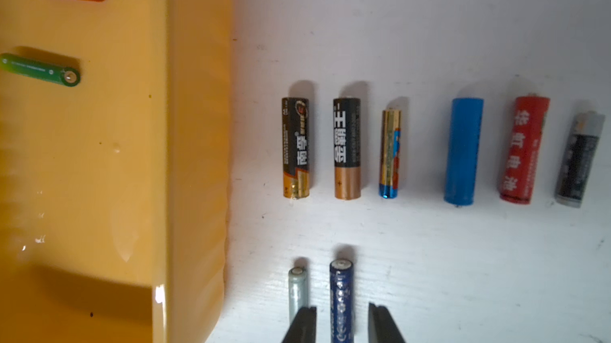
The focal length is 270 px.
### Is the dark blue battery at pixel [465, 107] within 0.04 metres of the gripper's line of approach?
[A] Yes
[B] No
B

### Is the red battery at pixel [516, 184] within 0.04 metres of the gripper's line of approach?
[A] No
[B] Yes
A

### Work out how far left or right the grey battery at pixel [589, 122] is from the claw.
[A] right 0.114 metres
[B] left 0.114 metres
A

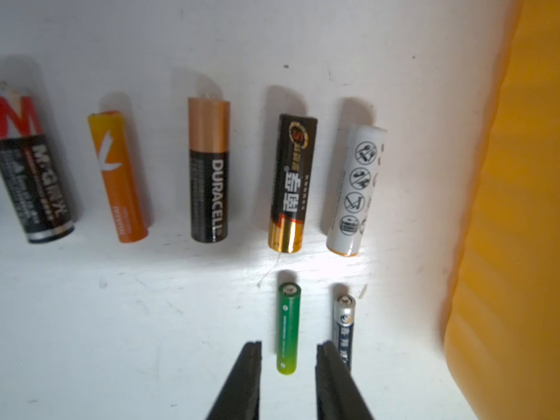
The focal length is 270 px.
### Is the slim dark battery at pixel [208, 110] within 0.03 metres of the gripper's line of approach?
[A] No
[B] Yes
A

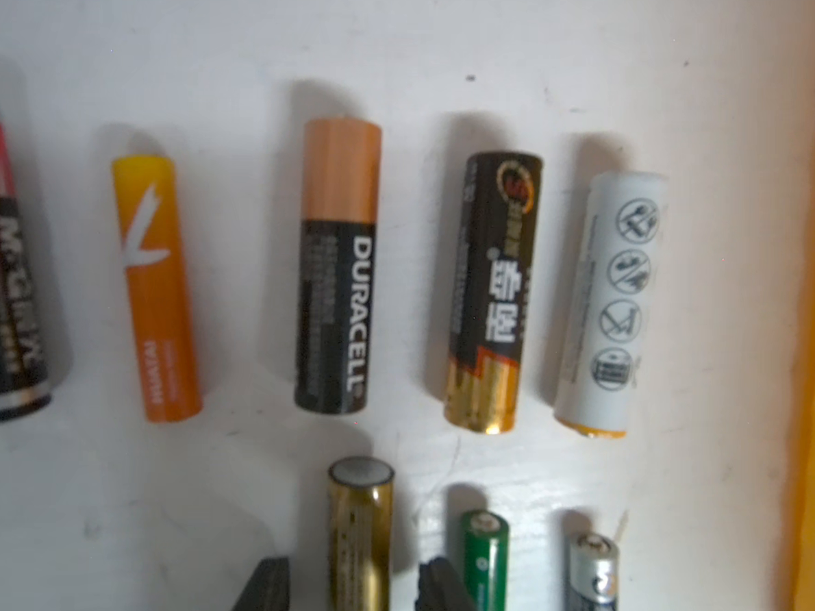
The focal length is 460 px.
### Is the grey battery at pixel [593, 553] within 0.022 metres of the gripper's line of approach?
[A] Yes
[B] No
B

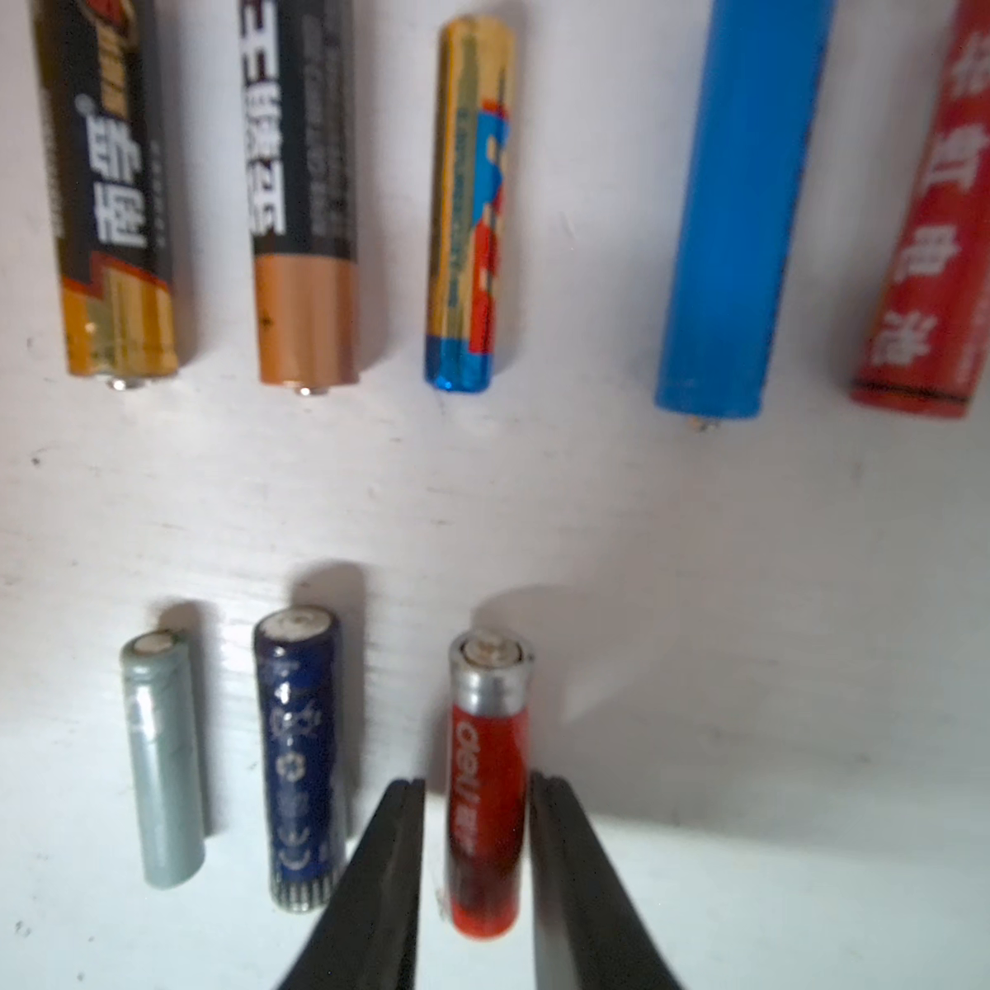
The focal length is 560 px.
### Is the pale gold battery at pixel [306, 286] within 0.042 metres of the gripper's line of approach?
[A] No
[B] Yes
A

